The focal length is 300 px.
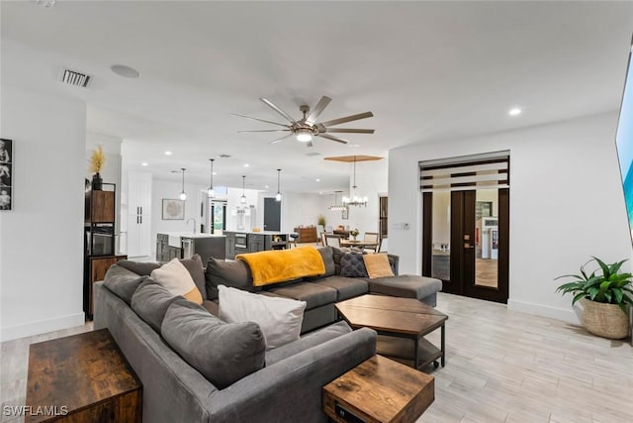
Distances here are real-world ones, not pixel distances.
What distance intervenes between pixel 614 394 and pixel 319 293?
2.58 meters

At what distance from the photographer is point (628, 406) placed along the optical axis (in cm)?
220

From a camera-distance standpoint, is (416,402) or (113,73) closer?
(416,402)

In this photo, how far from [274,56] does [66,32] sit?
4.91 ft

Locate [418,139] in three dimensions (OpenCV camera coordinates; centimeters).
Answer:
(171, -121, 509)

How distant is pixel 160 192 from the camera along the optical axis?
34.0 feet

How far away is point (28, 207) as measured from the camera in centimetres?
324

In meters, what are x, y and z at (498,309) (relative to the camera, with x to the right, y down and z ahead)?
(2.67, 1.43, 4.45)

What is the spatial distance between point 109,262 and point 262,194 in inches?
446

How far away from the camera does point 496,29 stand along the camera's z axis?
213 cm

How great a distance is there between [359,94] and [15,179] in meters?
3.72

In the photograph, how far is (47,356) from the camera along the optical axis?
71.8 inches

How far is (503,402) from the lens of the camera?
87.2 inches

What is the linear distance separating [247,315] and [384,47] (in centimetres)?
216

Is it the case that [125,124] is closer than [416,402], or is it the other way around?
[416,402]

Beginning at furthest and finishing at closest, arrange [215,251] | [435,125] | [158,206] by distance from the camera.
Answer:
[158,206] > [215,251] > [435,125]

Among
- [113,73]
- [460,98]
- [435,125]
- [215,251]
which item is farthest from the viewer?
[215,251]

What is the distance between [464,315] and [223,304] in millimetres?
3595

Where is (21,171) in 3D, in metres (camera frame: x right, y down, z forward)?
(-3.10, -0.42, 3.20)

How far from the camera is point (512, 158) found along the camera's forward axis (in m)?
4.50

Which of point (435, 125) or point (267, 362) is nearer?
point (267, 362)

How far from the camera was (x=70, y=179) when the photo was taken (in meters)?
3.52

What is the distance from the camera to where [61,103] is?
345 cm
